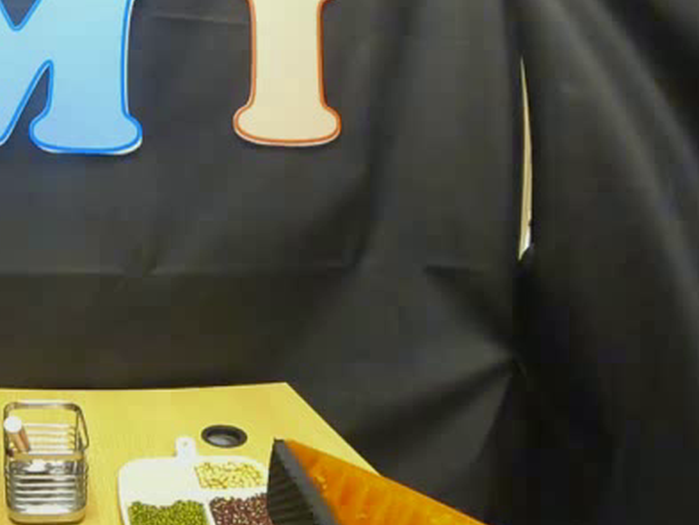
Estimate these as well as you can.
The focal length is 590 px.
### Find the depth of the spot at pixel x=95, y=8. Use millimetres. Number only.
586

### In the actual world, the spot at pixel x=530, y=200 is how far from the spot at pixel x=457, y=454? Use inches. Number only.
19

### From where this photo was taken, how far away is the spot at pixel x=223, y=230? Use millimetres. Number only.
725

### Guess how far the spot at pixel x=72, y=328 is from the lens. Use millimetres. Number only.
653

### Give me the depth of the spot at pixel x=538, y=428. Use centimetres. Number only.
89

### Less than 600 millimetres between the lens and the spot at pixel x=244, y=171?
No.

